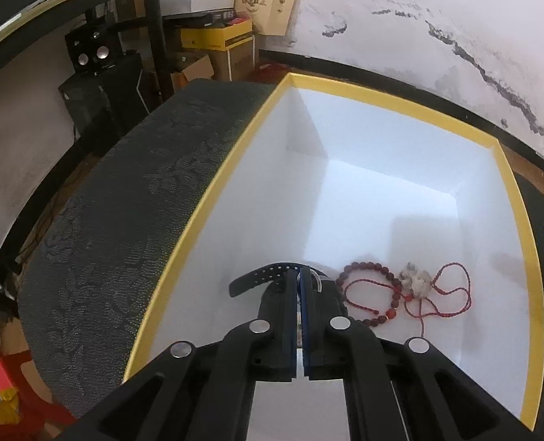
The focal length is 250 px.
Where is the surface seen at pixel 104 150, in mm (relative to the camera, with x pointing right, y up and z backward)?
(-743, 296, -885)

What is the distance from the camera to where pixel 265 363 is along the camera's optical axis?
6.9 centimetres

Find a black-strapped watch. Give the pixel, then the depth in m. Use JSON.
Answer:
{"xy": [252, 277], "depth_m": 0.196}

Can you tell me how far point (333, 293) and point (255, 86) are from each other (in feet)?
1.402

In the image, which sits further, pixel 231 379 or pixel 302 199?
pixel 302 199

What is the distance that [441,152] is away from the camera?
8.77 inches

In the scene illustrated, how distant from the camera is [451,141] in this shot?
20.6 centimetres

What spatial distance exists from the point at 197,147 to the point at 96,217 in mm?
161

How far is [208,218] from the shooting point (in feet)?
0.468

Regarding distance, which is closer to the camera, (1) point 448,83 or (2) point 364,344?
(2) point 364,344

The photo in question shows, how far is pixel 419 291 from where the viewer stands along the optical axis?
205mm

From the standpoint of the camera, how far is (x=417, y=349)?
0.205ft

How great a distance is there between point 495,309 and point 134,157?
0.453m

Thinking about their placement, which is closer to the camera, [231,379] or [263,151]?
[231,379]

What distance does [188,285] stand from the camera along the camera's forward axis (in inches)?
5.34

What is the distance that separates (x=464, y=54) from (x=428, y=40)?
23.4cm

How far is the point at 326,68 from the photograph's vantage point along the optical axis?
1.311 metres

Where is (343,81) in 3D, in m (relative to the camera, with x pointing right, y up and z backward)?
(0.430, 0.866, -1.332)
